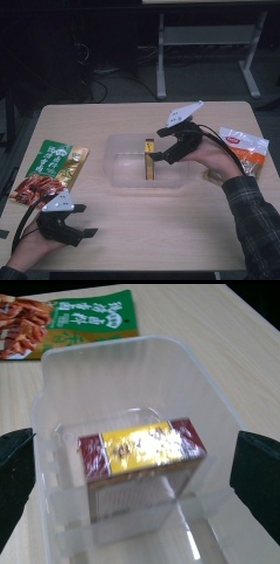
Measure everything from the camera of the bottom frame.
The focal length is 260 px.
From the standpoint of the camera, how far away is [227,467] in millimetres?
201

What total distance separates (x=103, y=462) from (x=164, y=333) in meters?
0.326

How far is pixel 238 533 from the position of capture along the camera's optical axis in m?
0.207

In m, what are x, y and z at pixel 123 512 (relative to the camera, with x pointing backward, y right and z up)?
(-0.156, -0.010, -0.054)

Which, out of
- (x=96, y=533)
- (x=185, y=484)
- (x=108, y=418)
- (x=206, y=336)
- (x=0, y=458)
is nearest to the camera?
(x=0, y=458)

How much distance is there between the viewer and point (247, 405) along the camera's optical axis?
0.325m

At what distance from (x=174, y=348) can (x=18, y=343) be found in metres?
0.228

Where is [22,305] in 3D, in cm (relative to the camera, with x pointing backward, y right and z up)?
(-39.4, -19.0, 19.3)

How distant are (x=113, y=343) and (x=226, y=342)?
0.781 feet

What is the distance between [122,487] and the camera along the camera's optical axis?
12.4cm

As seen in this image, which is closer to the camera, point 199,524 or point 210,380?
point 210,380

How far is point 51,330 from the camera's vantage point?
0.356 meters

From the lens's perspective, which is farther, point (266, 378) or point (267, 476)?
point (266, 378)

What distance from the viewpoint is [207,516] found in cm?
22.5

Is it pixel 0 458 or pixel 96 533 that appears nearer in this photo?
pixel 0 458

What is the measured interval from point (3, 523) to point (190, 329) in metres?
0.404

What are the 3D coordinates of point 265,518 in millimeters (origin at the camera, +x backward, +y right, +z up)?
(-86, 39, -30)

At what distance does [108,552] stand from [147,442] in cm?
12.9

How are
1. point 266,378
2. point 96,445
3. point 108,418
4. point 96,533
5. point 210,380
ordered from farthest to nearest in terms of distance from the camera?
point 266,378 > point 108,418 > point 210,380 > point 96,533 > point 96,445

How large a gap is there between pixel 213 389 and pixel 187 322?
0.262 metres

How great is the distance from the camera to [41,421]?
0.764 feet

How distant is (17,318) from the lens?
37.0cm

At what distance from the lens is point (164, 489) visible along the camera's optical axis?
0.469 feet
